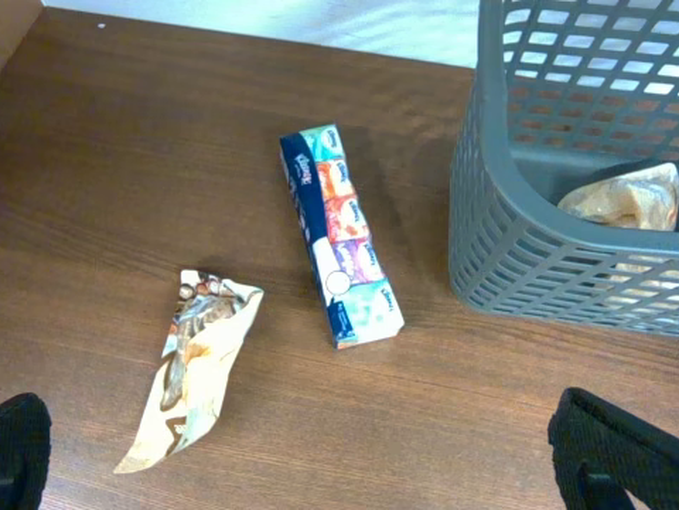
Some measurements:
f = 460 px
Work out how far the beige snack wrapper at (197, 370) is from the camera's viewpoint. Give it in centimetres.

approximately 44.1 cm

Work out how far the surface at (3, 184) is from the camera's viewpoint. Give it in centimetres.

approximately 58.6 cm

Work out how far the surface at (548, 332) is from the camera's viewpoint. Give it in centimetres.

approximately 53.6 cm

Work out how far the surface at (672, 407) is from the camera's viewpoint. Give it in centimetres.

approximately 50.7 cm

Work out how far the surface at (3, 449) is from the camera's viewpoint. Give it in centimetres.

approximately 6.6 cm

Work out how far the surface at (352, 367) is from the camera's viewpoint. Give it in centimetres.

approximately 50.9 cm

